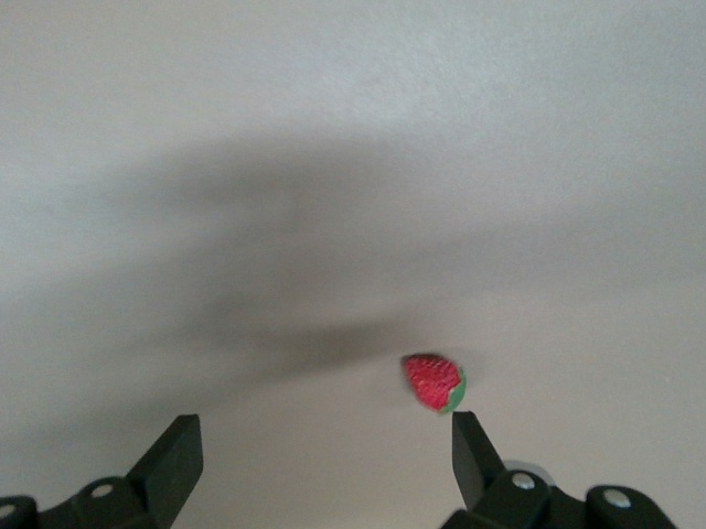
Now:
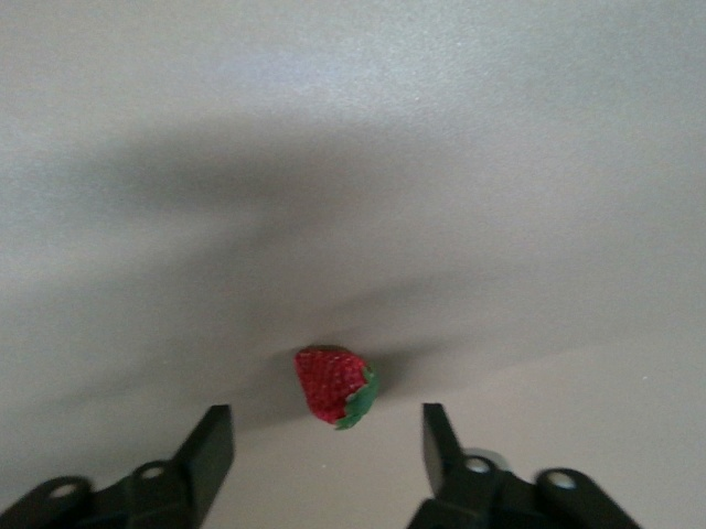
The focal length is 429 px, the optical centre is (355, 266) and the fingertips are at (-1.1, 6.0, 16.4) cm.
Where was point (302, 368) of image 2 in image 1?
[413, 370]
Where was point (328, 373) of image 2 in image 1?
[433, 374]
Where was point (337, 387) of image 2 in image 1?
[440, 384]
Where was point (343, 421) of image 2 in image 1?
[444, 409]
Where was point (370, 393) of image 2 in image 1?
[463, 388]
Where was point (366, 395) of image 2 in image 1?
[461, 389]
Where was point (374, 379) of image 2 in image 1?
[465, 378]
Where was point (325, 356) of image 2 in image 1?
[430, 362]
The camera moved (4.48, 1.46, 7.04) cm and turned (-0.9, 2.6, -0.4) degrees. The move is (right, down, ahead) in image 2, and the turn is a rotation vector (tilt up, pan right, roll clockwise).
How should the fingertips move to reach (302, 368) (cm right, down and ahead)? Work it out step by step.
Same point in image 1: (413, 370)
Lens distortion: small
With the camera's turn undone = (413, 370) rotated by (0.9, -2.6, 0.4) degrees = (392, 363)
Shift in x = 392 - 302 = 90 px
Pixels from centre = 392 - 355 = 37 px
Depth = (focal length × move right - pixels from centre × move ahead) / shift = (429 × 4.48 - 37 × 7.04) / 90 = (1921.92 - 260.48) / 90 = 1661.44 / 90 = 18.5 cm
Right of the camera = (x - centre x) × depth / focal length = (302 - 355) × 18.5 / 429 = -2.3 cm
Down from the camera = (y - centre y) × depth / focal length = (368 - 266) × 18.5 / 429 = 4.4 cm
From the fingertips = (right, down, depth) - fingertips = (-2.3, 4.4, 18.5) - (-1.1, 6.0, 16.4) = (-1.2, -1.6, 2.1) cm
Would closing now pinch that exact spot? no
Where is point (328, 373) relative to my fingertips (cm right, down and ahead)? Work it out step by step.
Same point in image 1: (433, 374)
Lens distortion: small
With the camera's turn undone = (433, 374) rotated by (0.9, -2.6, 0.4) degrees = (412, 367)
Shift in x = 412 - 328 = 84 px
Pixels from centre = 412 - 355 = 57 px
Depth = (focal length × move right - pixels from centre × move ahead) / shift = (429 × 4.48 - 57 × 7.04) / 84 = (1921.92 - 401.28) / 84 = 1520.64 / 84 = 18.1 cm
Right of the camera = (x - centre x) × depth / focal length = (328 - 355) × 18.1 / 429 = -1.1 cm
Down from the camera = (y - centre y) × depth / focal length = (373 - 266) × 18.1 / 429 = 4.5 cm
From the fingertips = (right, down, depth) - fingertips = (-1.1, 4.5, 18.1) - (-1.1, 6.0, 16.4) = (0.0, -1.5, 1.7) cm
Would closing now pinch that exact spot? no
